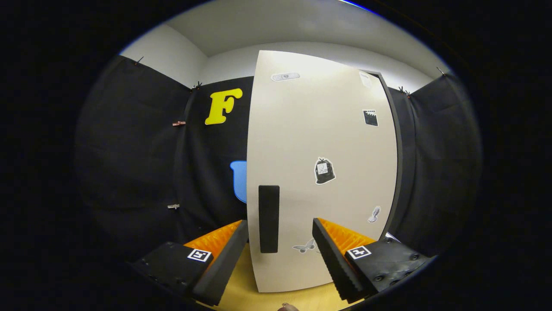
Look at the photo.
the depth at point (318, 180) in m? Return JSON.
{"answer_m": 0.245}

Quick one: depth of point (185, 160) in m? Return JSON.
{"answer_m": 0.877}

How far away does point (165, 125) sit from the point where this was shot in m? Return JSON.
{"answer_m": 0.779}

How far is point (224, 198) from where the picture was taken in m? Return JSON.
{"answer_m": 0.811}

Point (190, 88) is how far from the camera in m? Return JSON.
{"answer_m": 1.006}

Please tell me the depth of point (224, 131) as seen from the camera. [m] Return JSON.
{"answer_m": 0.867}

Measure point (190, 88) to point (224, 198), straight line. [m] Return JSON.
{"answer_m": 1.225}

Depth of point (217, 73) from the viewer in m? Return JSON.
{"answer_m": 1.087}

